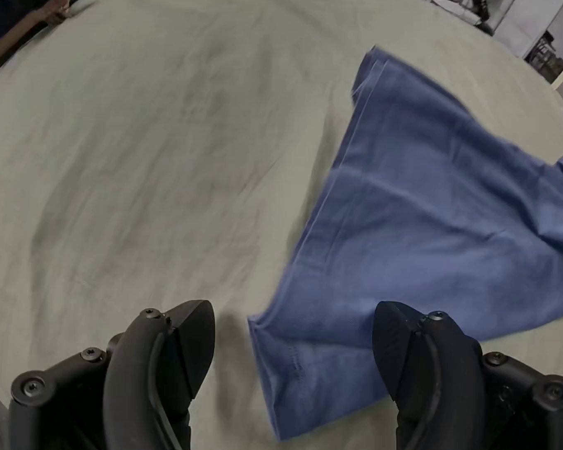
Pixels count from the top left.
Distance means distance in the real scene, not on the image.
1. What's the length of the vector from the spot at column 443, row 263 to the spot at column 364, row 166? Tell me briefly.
Just about 10 cm.
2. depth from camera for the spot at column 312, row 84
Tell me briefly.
I'd say 18 cm.
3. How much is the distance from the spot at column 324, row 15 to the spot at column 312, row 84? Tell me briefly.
Close to 19 cm.
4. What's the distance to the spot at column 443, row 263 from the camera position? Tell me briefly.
It's about 15 cm away.
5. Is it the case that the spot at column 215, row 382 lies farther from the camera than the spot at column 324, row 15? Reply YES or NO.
NO
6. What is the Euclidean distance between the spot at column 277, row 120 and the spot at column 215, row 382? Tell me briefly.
18 cm or so.
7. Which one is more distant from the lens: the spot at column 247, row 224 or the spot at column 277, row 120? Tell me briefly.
The spot at column 277, row 120 is further away.
